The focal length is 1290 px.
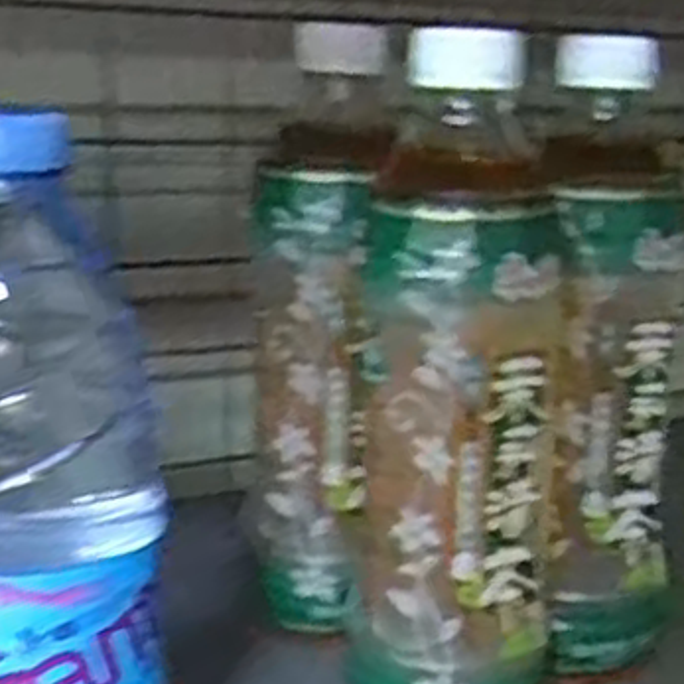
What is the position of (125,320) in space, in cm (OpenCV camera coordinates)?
(-5.8, -0.6, 35.6)

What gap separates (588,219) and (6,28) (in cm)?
26.7

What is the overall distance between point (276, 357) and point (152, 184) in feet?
0.52

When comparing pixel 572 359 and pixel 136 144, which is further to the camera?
pixel 136 144

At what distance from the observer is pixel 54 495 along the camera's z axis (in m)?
0.35

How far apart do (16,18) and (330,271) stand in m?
0.20

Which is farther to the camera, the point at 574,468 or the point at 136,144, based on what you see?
the point at 136,144

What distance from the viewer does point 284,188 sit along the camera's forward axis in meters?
0.45

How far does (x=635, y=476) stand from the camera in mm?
430

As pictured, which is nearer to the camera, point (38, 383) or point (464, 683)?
point (38, 383)

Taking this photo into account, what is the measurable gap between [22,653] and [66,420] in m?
0.06

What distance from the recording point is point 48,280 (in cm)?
34.4

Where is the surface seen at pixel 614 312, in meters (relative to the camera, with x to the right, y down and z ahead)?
(0.088, -0.010, 0.411)

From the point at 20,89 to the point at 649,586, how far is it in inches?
12.66

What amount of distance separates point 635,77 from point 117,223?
0.26 metres

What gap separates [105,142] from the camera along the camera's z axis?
574mm

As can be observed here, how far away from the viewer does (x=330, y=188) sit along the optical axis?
1.436 feet

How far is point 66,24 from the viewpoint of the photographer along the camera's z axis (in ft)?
1.82

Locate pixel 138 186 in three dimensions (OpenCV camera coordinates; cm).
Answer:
(-8.8, -6.8, 57.8)

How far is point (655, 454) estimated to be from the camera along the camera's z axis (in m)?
0.43

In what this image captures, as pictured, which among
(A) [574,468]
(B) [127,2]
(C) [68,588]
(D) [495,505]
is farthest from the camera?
(B) [127,2]

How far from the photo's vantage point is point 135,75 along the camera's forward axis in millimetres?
574

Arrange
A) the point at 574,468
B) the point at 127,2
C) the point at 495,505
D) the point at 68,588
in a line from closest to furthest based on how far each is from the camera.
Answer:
the point at 68,588 → the point at 495,505 → the point at 574,468 → the point at 127,2
